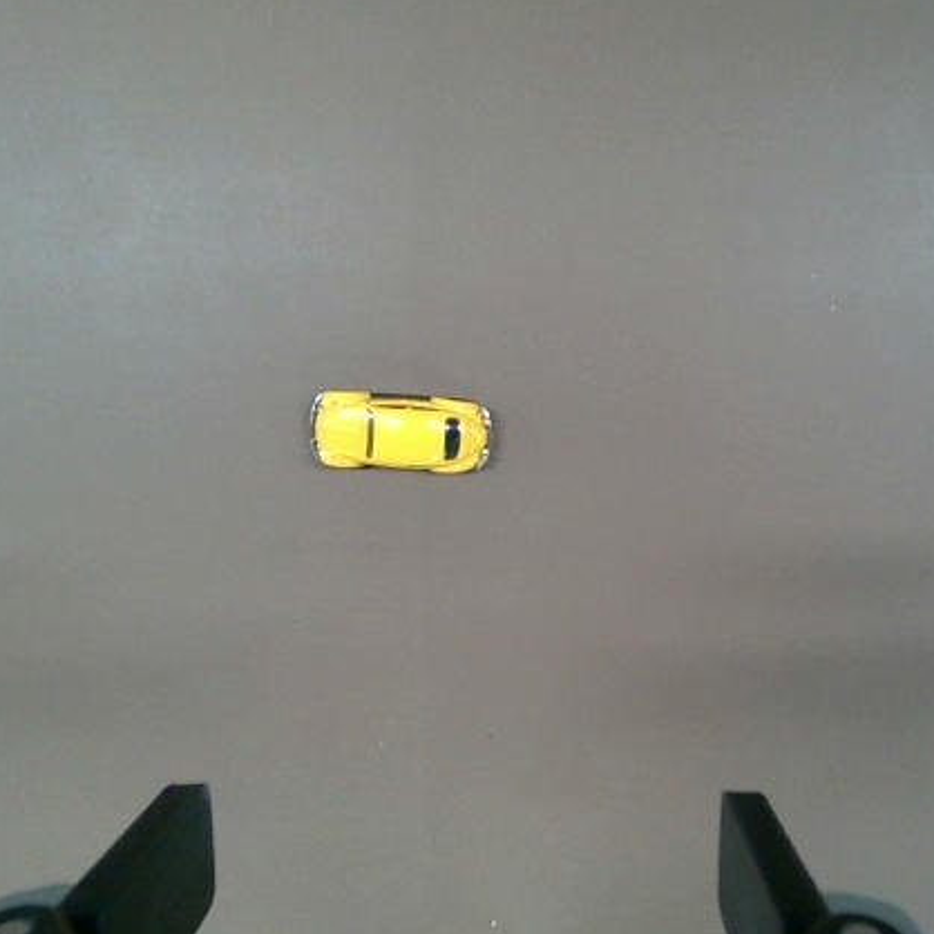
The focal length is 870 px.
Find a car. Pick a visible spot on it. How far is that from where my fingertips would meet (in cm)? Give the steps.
Where the fingertips would meet: pixel (473, 809), depth ≈ 16.4 cm
Car: pixel (403, 430), depth ≈ 51.6 cm
Ahead = object depth - fingertip depth = 51.6 - 16.4 = 35.2 cm
Right of the fingertips ≈ -6.5 cm
Down from the fingertips ≈ -9.8 cm
Straight-line distance = √(ahead² + right² + down²) = √(35.2² + (-6.5)² + (-9.8)²) = 37.1 cm
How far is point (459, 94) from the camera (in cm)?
51.8
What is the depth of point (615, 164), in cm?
52.6
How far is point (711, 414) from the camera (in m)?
0.55
